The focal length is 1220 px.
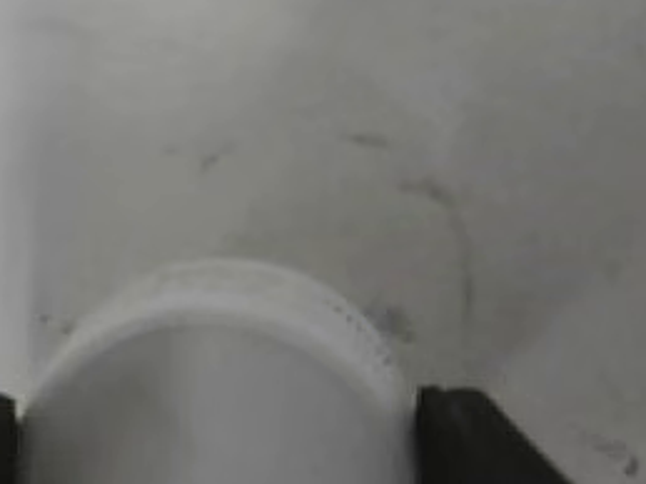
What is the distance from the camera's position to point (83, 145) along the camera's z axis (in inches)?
5.18

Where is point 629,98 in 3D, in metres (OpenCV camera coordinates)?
(0.031, -0.015, 0.128)

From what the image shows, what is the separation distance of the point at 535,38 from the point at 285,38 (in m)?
0.026

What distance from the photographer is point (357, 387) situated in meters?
0.113

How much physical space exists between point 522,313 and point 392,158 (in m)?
0.022

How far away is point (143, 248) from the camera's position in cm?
13.4

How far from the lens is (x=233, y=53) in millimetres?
129

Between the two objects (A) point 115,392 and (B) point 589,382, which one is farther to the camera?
(B) point 589,382

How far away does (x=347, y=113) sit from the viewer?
13.0 cm

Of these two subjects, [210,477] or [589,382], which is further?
[589,382]

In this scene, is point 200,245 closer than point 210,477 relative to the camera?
No

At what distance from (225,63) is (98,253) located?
26 millimetres

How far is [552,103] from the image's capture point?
129 millimetres

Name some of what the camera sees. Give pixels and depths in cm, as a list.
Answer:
- cap [215, 470]: 11.3 cm

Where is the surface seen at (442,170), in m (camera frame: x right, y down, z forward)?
(0.013, -0.008, 0.131)

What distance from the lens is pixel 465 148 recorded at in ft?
0.427

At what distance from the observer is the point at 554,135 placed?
0.425ft

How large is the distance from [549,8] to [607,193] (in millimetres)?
20
